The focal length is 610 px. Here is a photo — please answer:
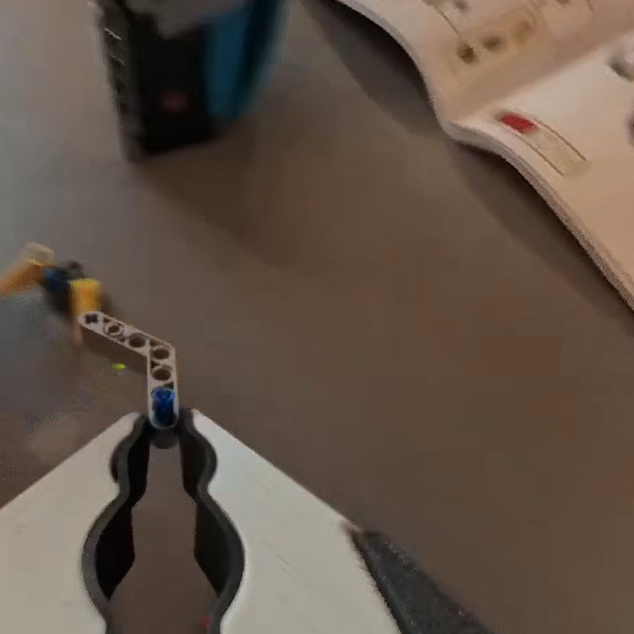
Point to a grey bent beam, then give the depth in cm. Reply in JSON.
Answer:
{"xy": [130, 344], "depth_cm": 15.6}

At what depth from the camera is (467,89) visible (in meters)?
0.263

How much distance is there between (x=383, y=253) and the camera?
229 mm

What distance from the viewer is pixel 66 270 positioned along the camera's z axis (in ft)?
0.673

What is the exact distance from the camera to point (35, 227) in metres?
0.224

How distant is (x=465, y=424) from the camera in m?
0.196

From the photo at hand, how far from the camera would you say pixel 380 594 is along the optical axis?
8.1 centimetres

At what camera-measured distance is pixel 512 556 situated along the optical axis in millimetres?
174

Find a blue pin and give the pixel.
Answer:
[160,403]
